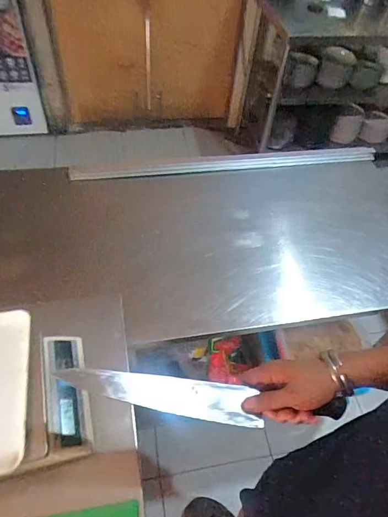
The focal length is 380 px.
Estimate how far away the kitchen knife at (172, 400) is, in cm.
48.7
